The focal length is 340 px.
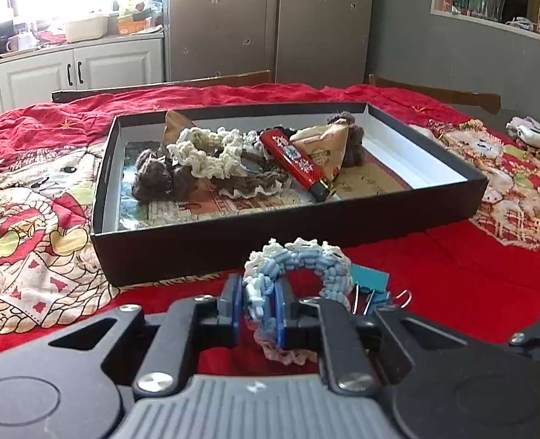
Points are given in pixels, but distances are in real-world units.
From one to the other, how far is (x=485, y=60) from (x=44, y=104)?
4.214 ft

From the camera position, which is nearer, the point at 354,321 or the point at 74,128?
the point at 354,321

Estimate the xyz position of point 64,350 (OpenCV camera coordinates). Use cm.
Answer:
(-4.8, 3.2, 6.7)

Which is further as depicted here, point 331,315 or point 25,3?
point 25,3

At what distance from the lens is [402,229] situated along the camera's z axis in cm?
25.3

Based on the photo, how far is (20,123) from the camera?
396 millimetres

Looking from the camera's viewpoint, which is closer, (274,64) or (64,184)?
(64,184)

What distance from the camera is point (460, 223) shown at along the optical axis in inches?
10.86

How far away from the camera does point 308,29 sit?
130.4 centimetres

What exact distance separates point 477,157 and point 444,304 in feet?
1.02

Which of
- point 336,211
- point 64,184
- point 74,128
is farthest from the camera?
point 74,128

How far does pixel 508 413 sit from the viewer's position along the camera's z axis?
0.04 m

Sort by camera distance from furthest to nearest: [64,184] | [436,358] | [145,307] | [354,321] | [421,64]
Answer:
[421,64] > [64,184] > [145,307] > [354,321] > [436,358]

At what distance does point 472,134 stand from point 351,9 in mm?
1144

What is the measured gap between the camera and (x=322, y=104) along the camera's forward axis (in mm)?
408

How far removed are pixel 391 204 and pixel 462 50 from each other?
1179mm

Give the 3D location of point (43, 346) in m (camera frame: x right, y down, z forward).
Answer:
(-0.055, 0.032, 0.066)

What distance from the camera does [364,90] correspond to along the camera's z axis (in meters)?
0.64

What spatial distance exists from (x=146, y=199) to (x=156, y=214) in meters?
0.02

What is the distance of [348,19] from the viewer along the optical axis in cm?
132.7

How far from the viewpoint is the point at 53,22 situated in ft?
4.65

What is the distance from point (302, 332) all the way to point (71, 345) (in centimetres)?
6.5

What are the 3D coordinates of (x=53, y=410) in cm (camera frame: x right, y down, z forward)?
(-4.0, 3.6, 4.7)
